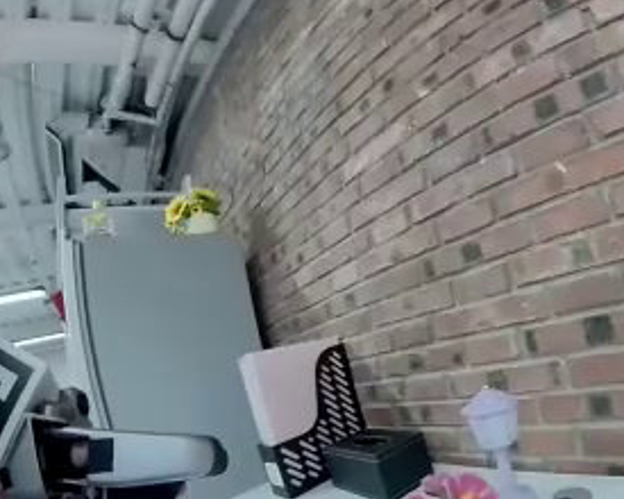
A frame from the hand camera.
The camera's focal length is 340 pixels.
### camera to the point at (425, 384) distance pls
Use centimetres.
Around 64.1 cm

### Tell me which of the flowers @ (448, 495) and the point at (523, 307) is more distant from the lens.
The point at (523, 307)

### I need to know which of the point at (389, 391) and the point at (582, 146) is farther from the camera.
The point at (389, 391)

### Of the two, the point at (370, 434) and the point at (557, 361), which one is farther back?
The point at (370, 434)

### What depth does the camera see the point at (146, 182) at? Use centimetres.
Around 269.2 cm

